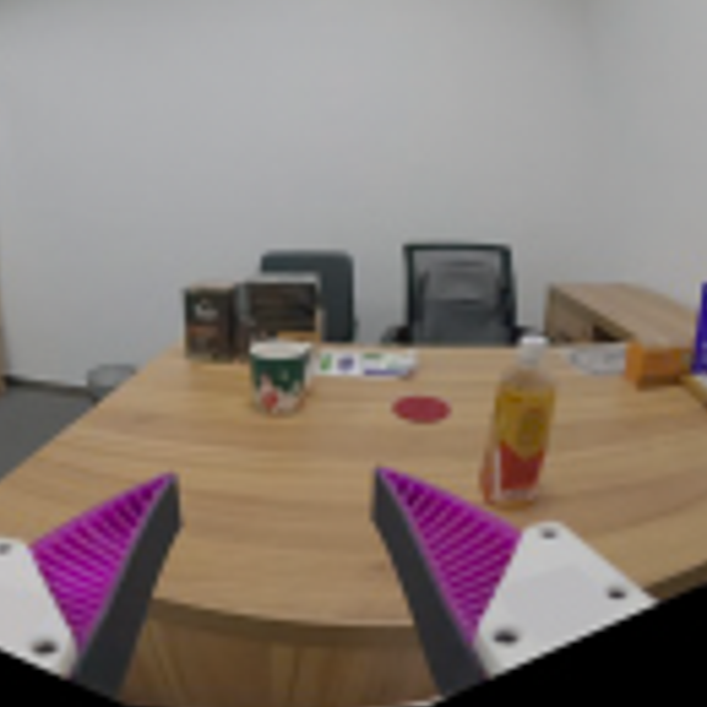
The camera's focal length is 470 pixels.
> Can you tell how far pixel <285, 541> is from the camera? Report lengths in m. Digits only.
0.44
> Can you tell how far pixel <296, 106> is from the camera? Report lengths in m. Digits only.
1.81
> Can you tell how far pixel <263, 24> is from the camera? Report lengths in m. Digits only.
1.68
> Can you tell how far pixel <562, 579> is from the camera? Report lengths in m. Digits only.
0.08
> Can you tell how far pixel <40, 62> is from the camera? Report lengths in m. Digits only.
1.64
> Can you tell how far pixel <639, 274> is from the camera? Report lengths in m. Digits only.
1.74
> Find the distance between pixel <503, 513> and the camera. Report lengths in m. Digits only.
0.48
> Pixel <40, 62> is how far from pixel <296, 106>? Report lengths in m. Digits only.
1.36
